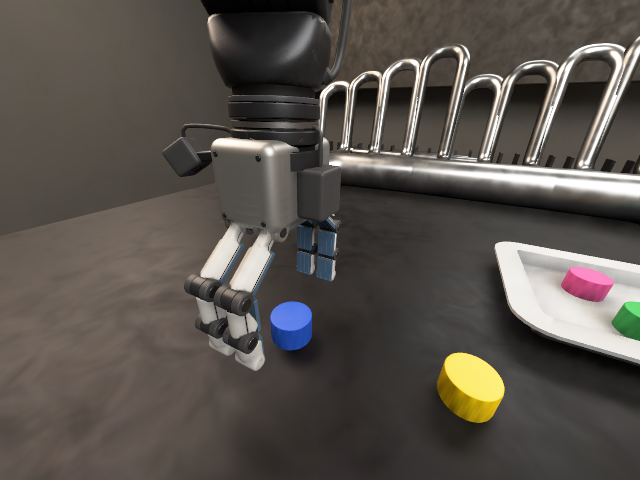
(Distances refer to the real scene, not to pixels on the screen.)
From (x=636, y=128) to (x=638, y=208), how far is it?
1888 mm

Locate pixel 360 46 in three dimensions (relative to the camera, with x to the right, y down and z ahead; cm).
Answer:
(31.7, -151.7, 196.5)

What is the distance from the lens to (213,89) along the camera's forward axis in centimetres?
253.4

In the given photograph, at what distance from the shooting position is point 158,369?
237 millimetres

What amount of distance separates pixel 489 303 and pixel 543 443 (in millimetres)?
170

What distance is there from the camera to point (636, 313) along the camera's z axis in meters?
0.274

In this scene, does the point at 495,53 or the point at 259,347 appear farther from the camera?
the point at 495,53

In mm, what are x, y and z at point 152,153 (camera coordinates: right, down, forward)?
(-1439, -743, 2154)

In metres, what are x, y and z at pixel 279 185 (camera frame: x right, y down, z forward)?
(-0.025, -0.034, 0.157)

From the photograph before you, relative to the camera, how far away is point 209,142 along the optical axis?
2625mm

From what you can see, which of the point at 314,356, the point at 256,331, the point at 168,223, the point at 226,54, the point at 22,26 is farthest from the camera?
the point at 22,26

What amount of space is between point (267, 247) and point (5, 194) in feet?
7.419

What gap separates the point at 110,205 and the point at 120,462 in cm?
237.6

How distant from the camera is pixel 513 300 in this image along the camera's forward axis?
29.3cm

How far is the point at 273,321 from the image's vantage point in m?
0.257

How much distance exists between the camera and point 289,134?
0.519ft

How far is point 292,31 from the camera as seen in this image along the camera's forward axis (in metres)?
0.137

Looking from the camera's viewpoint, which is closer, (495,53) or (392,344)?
(392,344)

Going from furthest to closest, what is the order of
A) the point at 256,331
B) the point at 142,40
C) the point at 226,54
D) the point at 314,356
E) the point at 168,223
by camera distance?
the point at 142,40 → the point at 168,223 → the point at 314,356 → the point at 256,331 → the point at 226,54

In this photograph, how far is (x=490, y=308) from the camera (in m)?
0.325

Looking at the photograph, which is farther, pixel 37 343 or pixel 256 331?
pixel 37 343

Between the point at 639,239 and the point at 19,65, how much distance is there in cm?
273.3

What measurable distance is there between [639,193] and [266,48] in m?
0.859
